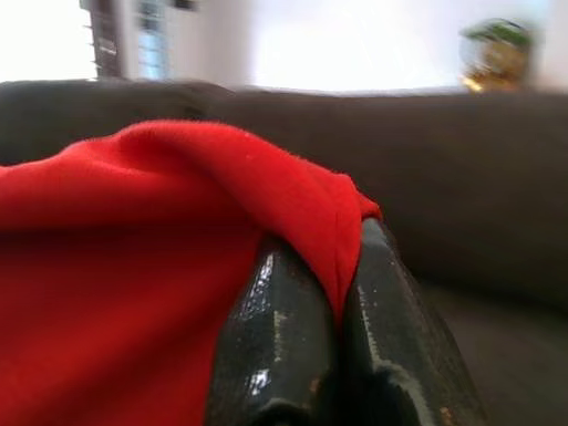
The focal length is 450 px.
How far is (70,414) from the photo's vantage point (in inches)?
3.80

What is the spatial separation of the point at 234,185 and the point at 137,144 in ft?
0.099

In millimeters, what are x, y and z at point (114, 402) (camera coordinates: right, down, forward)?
(-36, 40, 97)

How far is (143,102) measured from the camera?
0.795 meters

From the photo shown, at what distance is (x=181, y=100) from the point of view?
0.783 meters

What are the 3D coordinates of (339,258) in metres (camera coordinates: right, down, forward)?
(0.008, 0.007, 0.067)

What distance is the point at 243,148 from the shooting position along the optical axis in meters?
0.080

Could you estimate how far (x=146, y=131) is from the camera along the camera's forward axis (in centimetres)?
9.2

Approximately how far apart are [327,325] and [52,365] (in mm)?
72

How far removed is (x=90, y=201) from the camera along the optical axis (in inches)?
3.79

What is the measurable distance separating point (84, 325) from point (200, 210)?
0.040 metres

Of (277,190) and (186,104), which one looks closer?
(277,190)

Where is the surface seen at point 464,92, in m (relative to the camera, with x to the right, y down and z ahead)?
(0.225, -0.151, 0.550)

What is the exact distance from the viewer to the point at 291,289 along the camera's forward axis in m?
0.062

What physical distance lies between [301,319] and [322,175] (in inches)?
1.14

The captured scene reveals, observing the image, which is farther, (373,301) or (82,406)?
(82,406)

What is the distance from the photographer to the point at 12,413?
0.097m

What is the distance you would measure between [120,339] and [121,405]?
1.4cm

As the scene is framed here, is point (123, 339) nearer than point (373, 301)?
No

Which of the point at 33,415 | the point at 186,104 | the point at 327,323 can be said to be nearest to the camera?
the point at 327,323

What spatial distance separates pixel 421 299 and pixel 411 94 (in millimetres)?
573

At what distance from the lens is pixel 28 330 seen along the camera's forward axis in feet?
0.352

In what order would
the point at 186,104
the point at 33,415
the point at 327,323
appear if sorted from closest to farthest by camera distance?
the point at 327,323, the point at 33,415, the point at 186,104
